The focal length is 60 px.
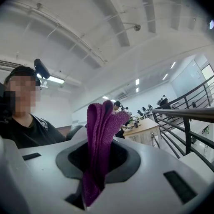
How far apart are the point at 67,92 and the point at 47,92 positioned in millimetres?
1141

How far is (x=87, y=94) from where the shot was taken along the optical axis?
311.6 centimetres

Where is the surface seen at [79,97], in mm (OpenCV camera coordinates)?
(-1584, -542, 3366)

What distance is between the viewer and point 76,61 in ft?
6.550

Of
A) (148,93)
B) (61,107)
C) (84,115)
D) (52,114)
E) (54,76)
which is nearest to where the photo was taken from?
(54,76)

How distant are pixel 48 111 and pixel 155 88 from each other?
8.818 m

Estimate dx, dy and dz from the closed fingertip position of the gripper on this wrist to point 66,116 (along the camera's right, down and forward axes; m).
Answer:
(-2.362, 0.517, 3.131)

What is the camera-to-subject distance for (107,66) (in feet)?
8.580

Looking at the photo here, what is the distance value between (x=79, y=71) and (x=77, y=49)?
1.013 m

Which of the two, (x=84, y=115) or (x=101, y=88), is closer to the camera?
(x=101, y=88)

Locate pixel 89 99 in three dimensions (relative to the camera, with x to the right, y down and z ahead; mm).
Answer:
(-864, -368, 3055)

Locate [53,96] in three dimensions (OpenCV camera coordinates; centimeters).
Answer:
(-307.8, -59.3, 286.0)

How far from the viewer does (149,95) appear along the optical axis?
5896 millimetres

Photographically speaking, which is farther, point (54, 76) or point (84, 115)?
point (84, 115)

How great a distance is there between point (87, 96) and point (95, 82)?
2.639ft

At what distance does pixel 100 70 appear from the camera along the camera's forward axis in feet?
9.140

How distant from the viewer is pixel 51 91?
2.554 m

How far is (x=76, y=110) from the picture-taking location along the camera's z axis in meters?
3.522

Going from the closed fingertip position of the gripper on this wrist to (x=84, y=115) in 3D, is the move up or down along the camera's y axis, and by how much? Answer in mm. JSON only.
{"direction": "down", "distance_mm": 506}

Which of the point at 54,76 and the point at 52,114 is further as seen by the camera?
the point at 52,114

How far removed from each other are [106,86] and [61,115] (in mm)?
2902

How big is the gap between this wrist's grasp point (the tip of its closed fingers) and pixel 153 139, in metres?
2.859

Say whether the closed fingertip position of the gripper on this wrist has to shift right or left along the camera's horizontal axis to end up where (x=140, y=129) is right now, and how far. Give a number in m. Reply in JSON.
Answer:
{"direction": "right", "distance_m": 0.839}

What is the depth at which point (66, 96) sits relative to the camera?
356.6cm

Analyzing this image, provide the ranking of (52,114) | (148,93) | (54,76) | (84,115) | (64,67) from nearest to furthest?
1. (54,76)
2. (64,67)
3. (52,114)
4. (84,115)
5. (148,93)

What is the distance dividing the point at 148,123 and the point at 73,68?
3.392 meters

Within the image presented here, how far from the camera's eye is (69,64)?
6.442 feet
